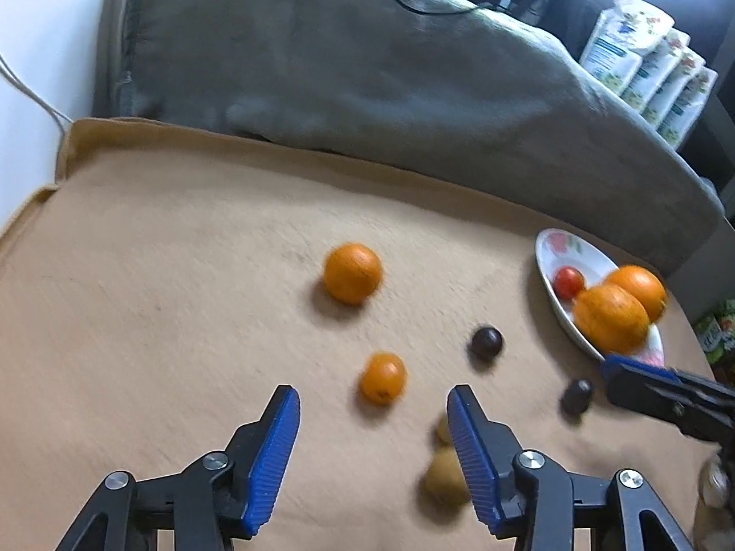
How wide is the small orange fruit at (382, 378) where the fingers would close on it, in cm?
2.3 cm

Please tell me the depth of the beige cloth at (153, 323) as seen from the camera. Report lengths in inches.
6.3 in

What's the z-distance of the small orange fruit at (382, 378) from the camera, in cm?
17.1 cm

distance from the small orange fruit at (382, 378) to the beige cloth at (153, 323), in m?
0.124 m

